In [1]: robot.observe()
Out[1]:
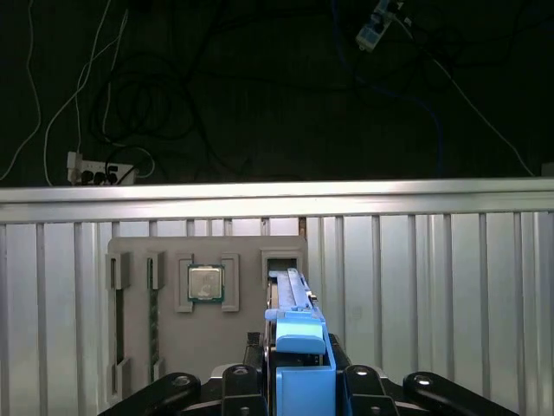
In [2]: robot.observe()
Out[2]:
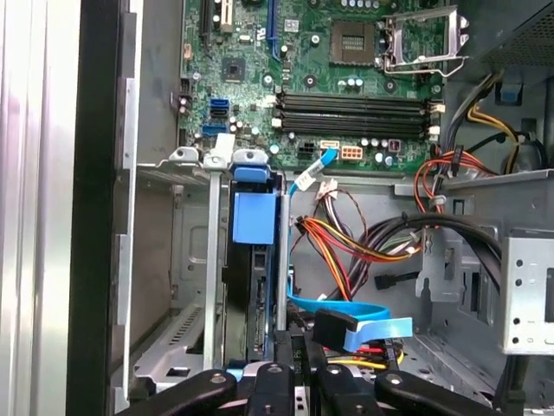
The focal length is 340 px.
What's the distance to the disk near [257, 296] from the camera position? 18.6 centimetres
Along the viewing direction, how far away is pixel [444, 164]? 31.3 centimetres
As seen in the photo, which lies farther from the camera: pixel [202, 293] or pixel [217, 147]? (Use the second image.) pixel [202, 293]
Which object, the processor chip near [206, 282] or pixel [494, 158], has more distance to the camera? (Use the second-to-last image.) pixel [494, 158]
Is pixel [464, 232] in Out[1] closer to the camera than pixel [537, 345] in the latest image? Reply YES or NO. NO
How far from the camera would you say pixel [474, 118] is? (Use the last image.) 29.2 centimetres
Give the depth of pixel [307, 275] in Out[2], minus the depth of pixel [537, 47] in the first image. -87.9 centimetres
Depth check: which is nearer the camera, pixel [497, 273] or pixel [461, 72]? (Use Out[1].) pixel [497, 273]
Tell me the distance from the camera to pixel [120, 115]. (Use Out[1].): 119.2 centimetres
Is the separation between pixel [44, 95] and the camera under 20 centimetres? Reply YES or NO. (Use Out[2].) NO
